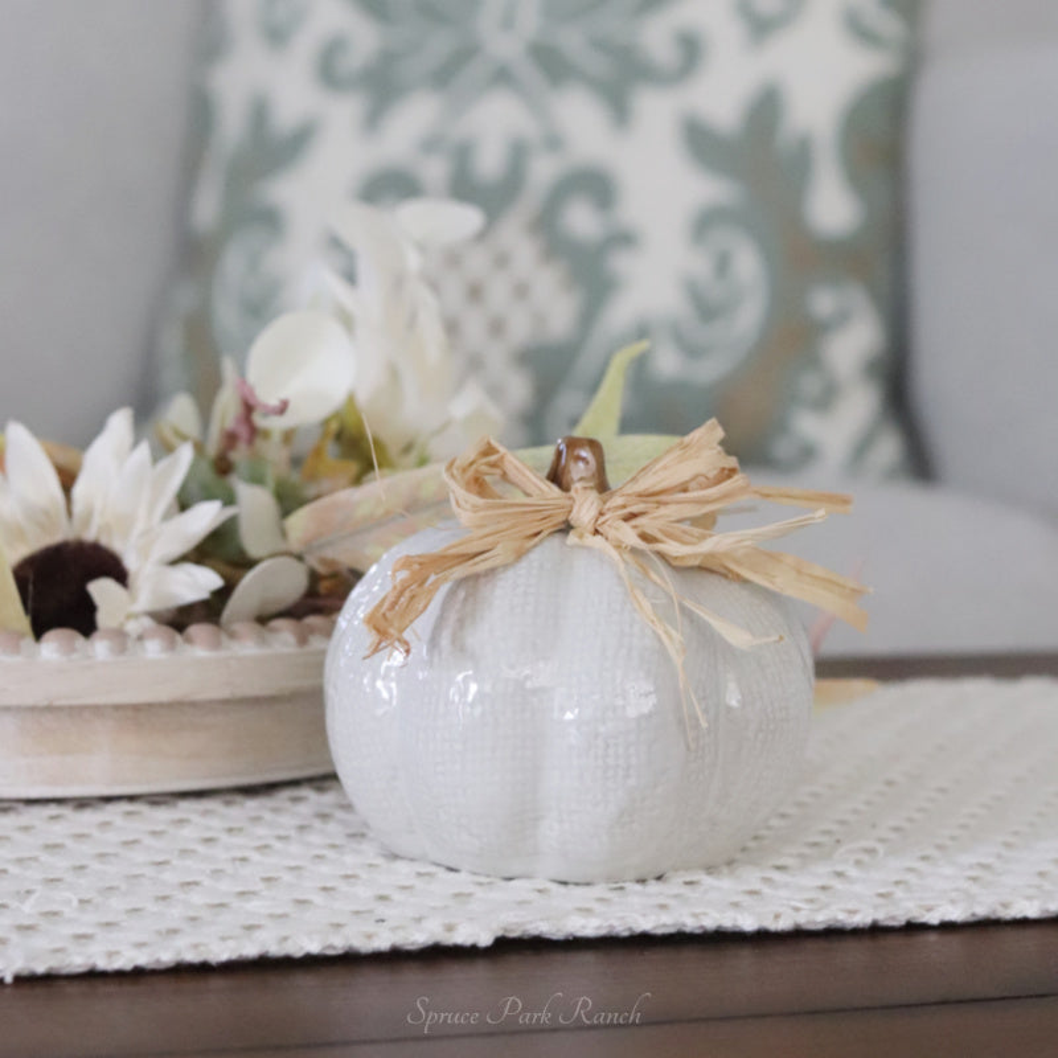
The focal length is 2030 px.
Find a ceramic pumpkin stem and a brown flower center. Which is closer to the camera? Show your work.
Ceramic pumpkin stem: pixel (578, 464), depth ≈ 56.0 cm
Brown flower center: pixel (65, 583), depth ≈ 63.6 cm
Comparison: 56.0 < 63.6
Closer: ceramic pumpkin stem
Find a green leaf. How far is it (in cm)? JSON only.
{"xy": [609, 396], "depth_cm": 64.4}
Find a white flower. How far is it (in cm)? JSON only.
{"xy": [407, 328], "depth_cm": 69.7}
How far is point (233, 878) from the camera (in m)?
0.546
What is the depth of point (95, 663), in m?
0.591
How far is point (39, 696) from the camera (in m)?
0.589
